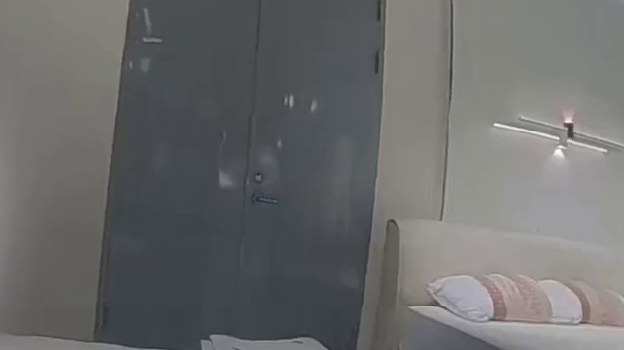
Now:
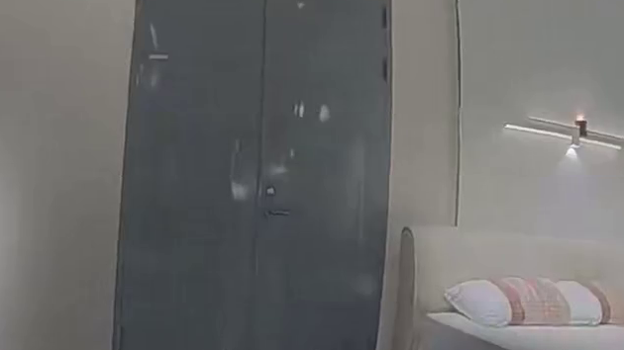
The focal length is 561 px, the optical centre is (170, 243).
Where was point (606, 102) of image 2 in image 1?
[595, 106]
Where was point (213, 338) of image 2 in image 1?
[197, 323]
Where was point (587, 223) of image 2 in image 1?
[571, 225]
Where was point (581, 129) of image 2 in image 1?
[569, 130]
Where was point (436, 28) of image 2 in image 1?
[429, 24]
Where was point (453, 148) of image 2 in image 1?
[441, 144]
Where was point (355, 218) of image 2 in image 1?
[341, 209]
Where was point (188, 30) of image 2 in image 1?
[183, 14]
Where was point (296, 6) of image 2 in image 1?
out of view
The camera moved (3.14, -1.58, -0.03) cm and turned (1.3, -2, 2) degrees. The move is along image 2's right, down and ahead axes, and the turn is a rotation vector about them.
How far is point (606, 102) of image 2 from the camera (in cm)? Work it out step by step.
Match in image 1: (595, 106)
Lens distortion: too large to triangulate
Depth ≈ 292.3 cm
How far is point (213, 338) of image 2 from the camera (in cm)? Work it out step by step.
Match in image 1: (197, 323)
Lens distortion: small
With the camera's turn undone = (197, 323) rotated by (-1.3, 2, -2) degrees = (220, 335)
Parallax in x = 220 - 213 = 7 px, too small to triangulate
Depth ≈ 293.2 cm
